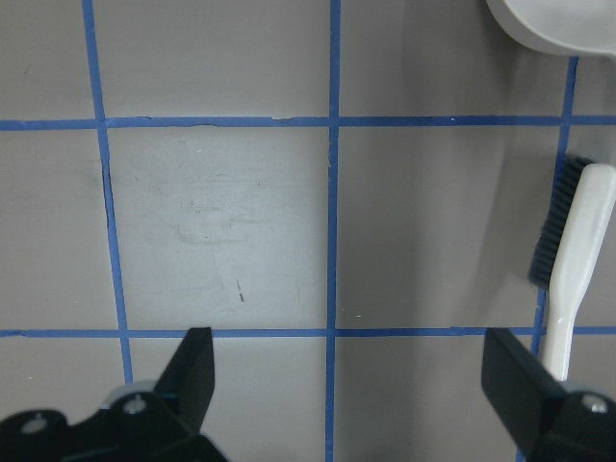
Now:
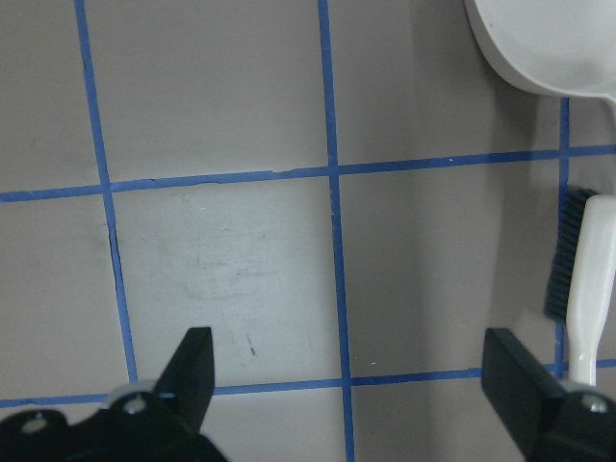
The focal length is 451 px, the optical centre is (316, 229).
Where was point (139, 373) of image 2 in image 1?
[127, 312]
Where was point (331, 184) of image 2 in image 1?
[330, 135]
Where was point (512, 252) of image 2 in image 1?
[504, 216]
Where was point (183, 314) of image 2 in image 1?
[174, 256]
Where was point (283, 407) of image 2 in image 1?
[268, 353]
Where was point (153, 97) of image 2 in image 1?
[153, 31]
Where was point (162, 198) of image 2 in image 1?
[158, 138]
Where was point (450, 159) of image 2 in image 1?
[452, 118]
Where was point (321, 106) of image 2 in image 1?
[326, 53]
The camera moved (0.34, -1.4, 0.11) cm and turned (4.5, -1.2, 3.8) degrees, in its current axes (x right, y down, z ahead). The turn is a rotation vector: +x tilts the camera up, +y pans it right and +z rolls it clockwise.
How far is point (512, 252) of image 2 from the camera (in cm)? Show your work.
In image 1: (504, 216)
Lens distortion: small
With the camera's turn undone = (504, 216) rotated by (-4.5, 1.2, -3.8) degrees = (515, 239)
Shift in y = 239 − 252 = -13 px
Pixels from centre = 239 − 229 = 10 px
Depth = (focal length × move down − pixels from centre × move ahead) / shift = (451 × (-1.4) − 10 × 0.11) / (-13) = (-631.4 − 1.1) / (-13) = -632.5 / (-13) = 48.7 cm
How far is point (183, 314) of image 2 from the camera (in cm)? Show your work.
In image 1: (174, 256)
Lens distortion: small
With the camera's turn undone = (174, 256) rotated by (-4.5, 1.2, -3.8) degrees = (186, 301)
Shift in y = 301 − 314 = -13 px
Pixels from centre = 301 − 229 = 72 px
Depth = (focal length × move down − pixels from centre × move ahead) / shift = (451 × (-1.4) − 72 × 0.11) / (-13) = (-631.4 − 7.92) / (-13) = -639.32 / (-13) = 49.2 cm
